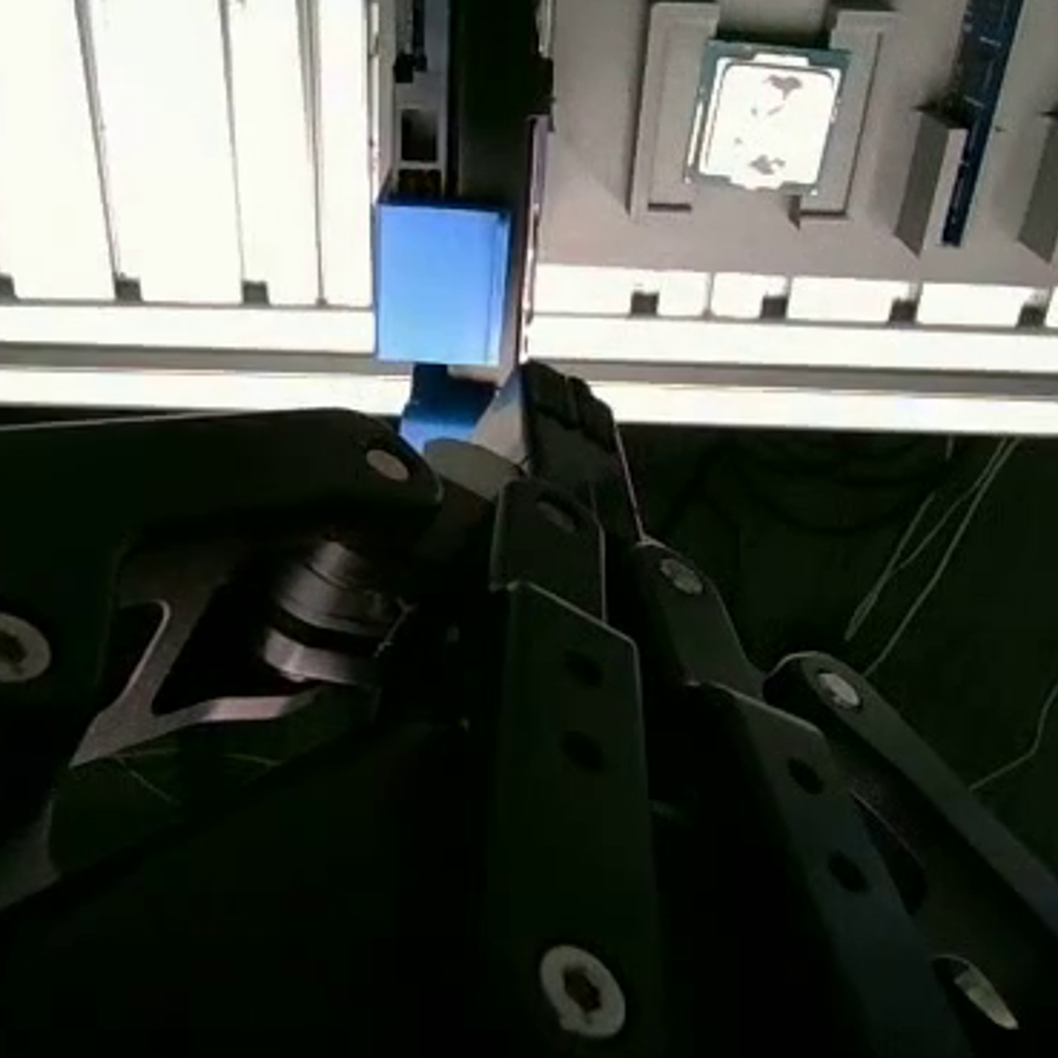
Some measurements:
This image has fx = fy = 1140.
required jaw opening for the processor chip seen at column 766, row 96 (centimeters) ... 3.5
